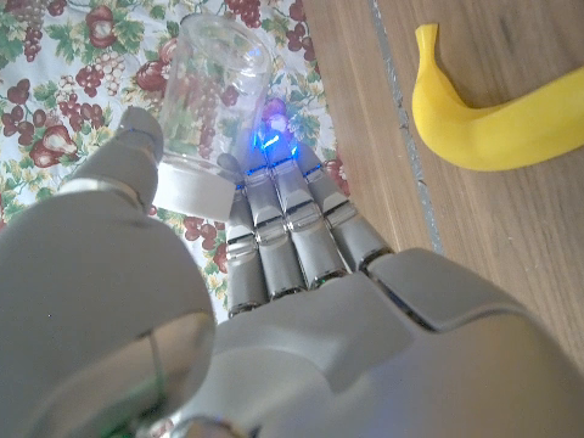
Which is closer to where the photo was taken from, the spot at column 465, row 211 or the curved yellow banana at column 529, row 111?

curved yellow banana at column 529, row 111

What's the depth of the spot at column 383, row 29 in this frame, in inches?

11.9

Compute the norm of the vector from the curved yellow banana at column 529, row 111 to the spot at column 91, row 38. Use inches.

29.3

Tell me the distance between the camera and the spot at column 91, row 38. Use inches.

22.0

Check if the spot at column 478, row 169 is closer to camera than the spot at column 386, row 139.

Yes

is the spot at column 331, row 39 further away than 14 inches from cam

Yes

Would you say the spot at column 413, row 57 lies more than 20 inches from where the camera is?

No

